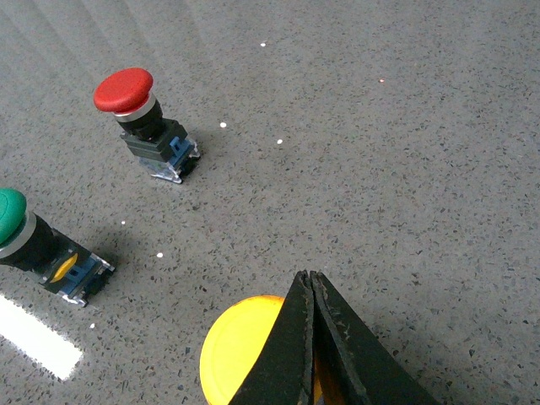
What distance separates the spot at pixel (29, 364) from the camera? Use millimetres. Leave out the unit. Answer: 186
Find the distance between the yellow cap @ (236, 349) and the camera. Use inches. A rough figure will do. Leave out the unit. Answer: 4
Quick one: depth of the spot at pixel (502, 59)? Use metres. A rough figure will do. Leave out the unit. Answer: 0.23
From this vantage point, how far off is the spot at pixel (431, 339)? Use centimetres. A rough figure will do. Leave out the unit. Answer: 15
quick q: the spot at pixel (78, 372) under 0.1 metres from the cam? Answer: No
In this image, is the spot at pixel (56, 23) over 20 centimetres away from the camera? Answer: Yes
